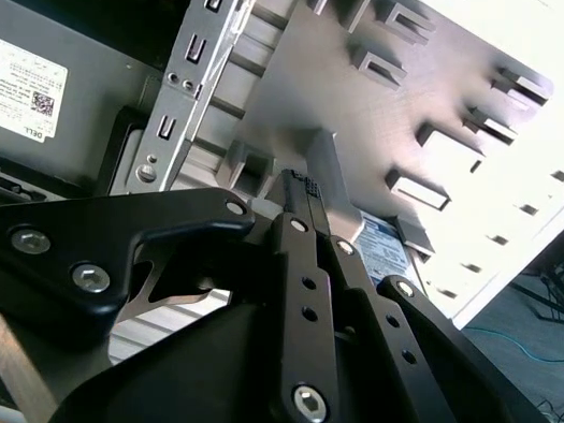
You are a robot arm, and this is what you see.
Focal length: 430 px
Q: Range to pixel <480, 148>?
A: 372 millimeters
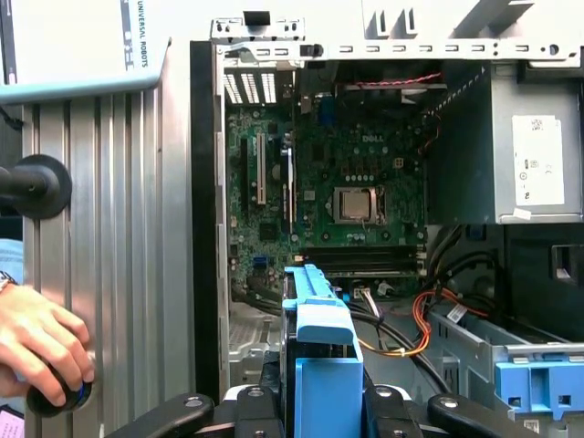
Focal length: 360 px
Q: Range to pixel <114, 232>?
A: 466 millimeters
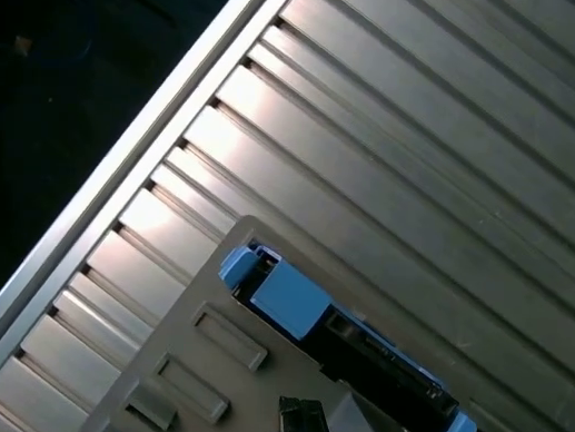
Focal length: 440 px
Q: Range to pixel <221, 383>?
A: 313 millimeters
